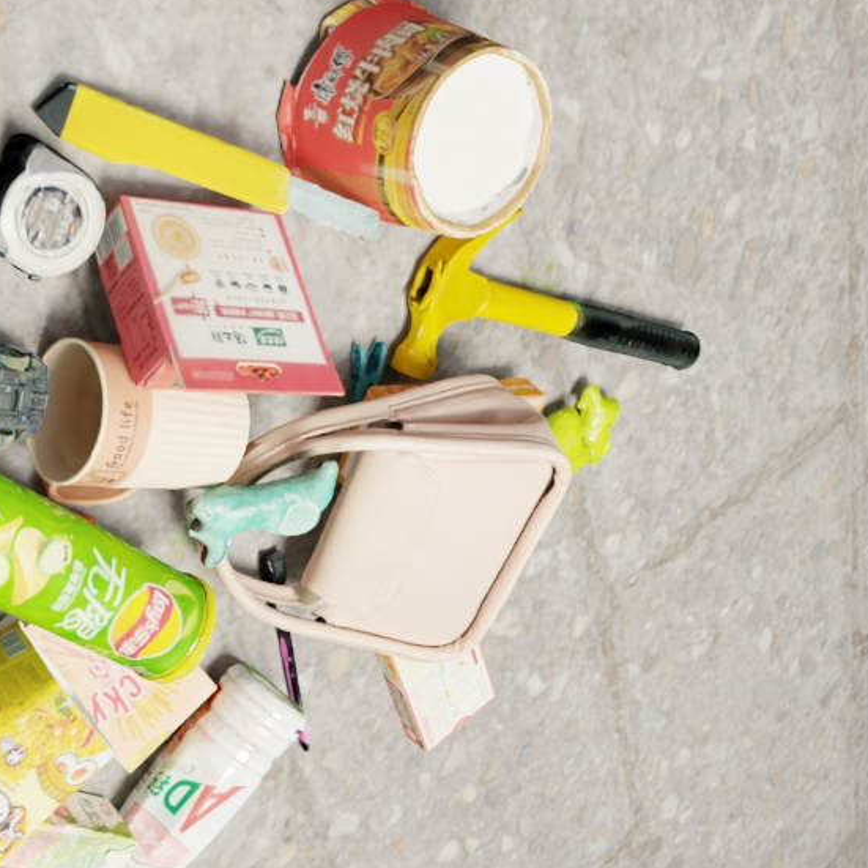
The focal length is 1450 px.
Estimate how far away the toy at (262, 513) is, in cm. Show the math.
Endpoints: (188, 534), (337, 482)
True span: about 9.6 cm
Apparent span = sqrt((337 - 188)^2 + (534 - 482)^2) = 158 px
Distance from the camera = focal length * true span / apparent span = 1450 * 9.6 / 158 = 88.1 cm
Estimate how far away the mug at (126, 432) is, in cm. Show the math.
Endpoints: (29, 442), (248, 440)
True span: about 12.9 cm
Apparent span = sqrt((248 - 29)^2 + (442 - 440)^2) = 219 px
Distance from the camera = focal length * true span / apparent span = 1450 * 12.9 / 219 = 85.4 cm
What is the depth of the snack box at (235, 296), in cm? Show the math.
Endpoints: (118, 197), (342, 393)
True span: about 16.8 cm
Apparent span = sqrt((342 - 118)^2 + (393 - 197)^2) = 298 px
Distance from the camera = focal length * true span / apparent span = 1450 * 16.8 / 298 = 81.7 cm
